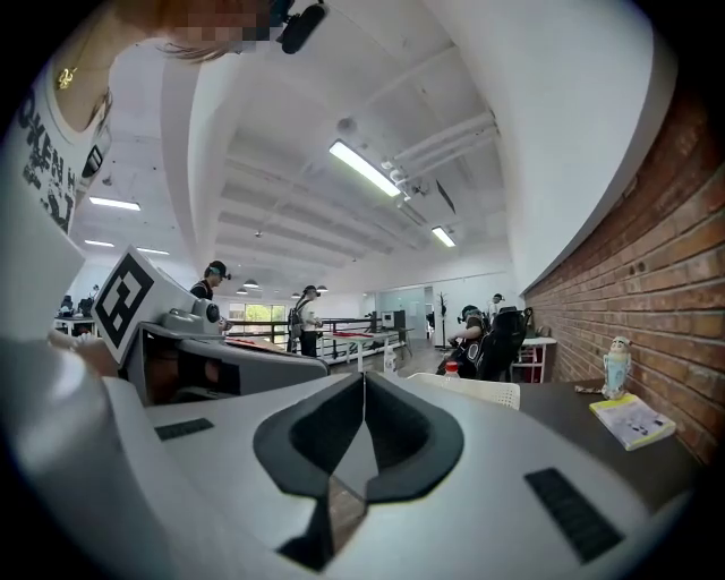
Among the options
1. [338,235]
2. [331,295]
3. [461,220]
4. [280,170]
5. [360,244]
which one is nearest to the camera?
[280,170]

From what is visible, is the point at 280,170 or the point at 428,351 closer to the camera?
the point at 280,170

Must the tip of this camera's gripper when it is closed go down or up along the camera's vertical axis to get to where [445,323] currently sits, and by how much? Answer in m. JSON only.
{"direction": "down", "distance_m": 1.010}

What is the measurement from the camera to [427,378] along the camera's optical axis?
0.590 metres

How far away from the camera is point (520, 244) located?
6.986 feet

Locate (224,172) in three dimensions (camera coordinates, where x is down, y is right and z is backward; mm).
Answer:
(-2084, -2527, -2203)

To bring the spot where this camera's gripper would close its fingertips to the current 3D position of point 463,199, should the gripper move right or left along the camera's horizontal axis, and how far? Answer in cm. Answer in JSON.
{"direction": "right", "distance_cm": 195.7}

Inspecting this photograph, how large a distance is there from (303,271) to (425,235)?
14.737 feet

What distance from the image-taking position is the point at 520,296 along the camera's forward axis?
11.205 ft

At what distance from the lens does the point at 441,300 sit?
4989mm

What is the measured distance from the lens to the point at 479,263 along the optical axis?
14.334 ft

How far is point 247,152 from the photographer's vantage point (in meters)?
1.844

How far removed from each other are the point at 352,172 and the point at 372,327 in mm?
4277

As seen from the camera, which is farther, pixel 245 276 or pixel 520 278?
pixel 245 276

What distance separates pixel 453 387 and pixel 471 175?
3.078 metres

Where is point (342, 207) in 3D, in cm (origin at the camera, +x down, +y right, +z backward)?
(-178.1, -49.6, -355.7)

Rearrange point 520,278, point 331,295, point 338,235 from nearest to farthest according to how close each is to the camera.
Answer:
point 520,278
point 338,235
point 331,295

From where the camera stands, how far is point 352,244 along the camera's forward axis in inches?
221.90

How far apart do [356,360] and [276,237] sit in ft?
13.647

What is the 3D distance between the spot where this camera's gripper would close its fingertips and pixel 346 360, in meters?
4.360

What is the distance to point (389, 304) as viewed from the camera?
19.180ft

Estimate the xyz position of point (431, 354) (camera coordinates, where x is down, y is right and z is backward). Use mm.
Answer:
(1838, 1839, -4415)

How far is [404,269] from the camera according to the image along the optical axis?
5762 millimetres

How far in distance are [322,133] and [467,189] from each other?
2571mm

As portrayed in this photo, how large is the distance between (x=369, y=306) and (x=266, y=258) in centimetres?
398.9

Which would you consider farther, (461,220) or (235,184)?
(461,220)

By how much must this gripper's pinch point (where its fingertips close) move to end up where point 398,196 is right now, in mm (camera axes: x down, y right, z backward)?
(-1524, 538, -2413)
